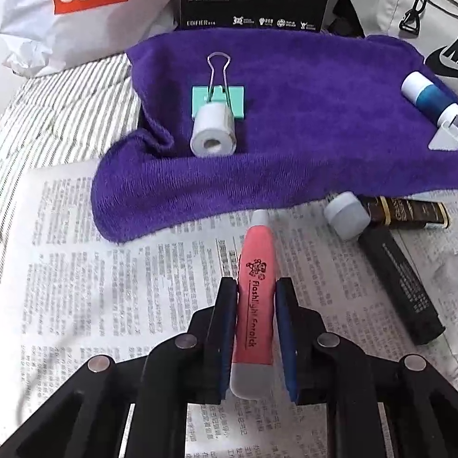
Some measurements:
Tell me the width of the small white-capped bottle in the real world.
2.3 centimeters
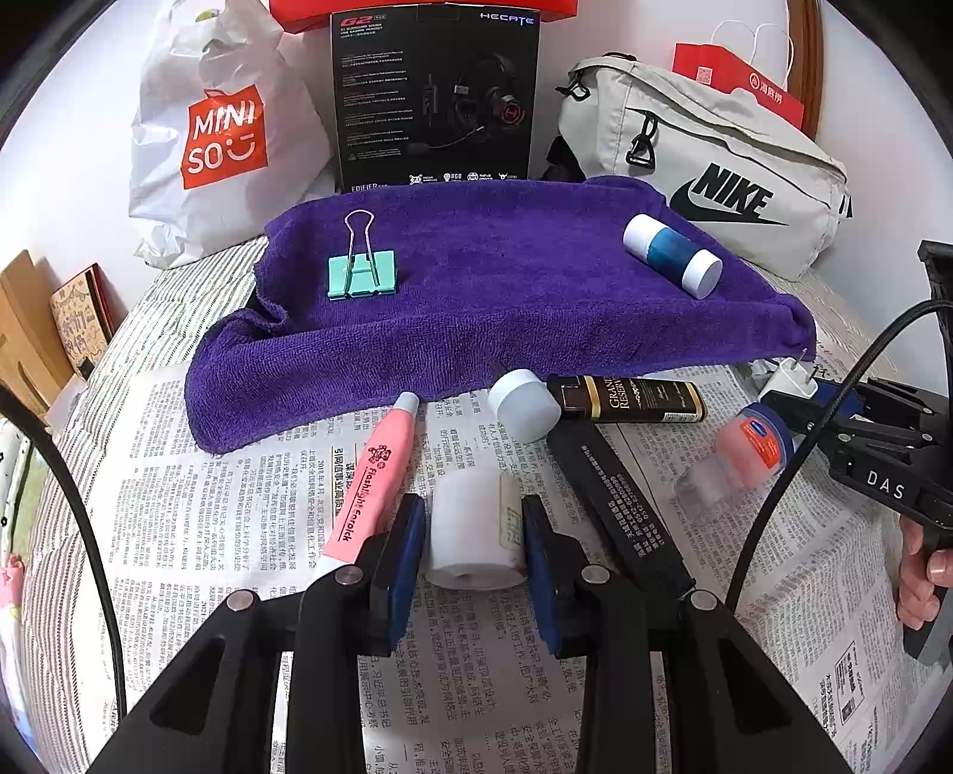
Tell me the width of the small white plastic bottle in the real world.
2.6 centimeters
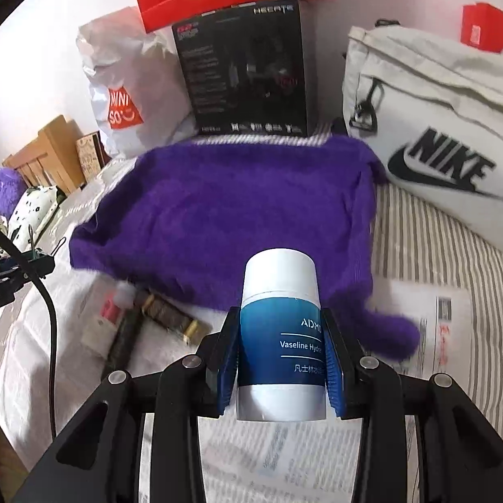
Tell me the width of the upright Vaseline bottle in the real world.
3.3 centimeters
